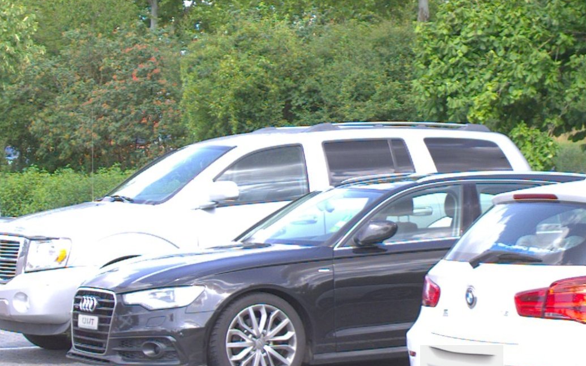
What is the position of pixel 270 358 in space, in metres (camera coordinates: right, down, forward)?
(-0.15, 1.16, 12.96)

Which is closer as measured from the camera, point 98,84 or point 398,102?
point 398,102

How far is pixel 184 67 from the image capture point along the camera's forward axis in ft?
128

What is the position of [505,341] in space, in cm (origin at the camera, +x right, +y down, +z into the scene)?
(98, 73, 896)

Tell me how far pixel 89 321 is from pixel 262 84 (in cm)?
1807

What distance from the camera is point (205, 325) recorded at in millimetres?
12761

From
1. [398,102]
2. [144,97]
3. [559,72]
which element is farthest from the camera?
[144,97]

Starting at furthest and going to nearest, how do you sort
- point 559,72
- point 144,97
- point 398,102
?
point 144,97 > point 398,102 > point 559,72

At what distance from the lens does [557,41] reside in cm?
2246

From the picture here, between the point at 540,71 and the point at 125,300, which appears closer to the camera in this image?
the point at 125,300

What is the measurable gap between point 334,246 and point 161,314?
137 cm

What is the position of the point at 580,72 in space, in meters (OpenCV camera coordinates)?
(3.44, -1.31, 23.28)

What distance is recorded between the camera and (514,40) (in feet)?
74.7

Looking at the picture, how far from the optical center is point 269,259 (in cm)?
1336

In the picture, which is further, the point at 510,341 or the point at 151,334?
the point at 151,334

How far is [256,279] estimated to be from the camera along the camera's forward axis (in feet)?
42.5

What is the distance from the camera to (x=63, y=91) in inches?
1621

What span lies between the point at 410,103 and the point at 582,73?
24.0ft

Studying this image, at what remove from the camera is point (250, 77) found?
105 feet

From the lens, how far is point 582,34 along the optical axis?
2260cm

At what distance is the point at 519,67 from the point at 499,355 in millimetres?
13532

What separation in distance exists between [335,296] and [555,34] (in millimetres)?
9983

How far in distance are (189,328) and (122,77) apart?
91.9 feet
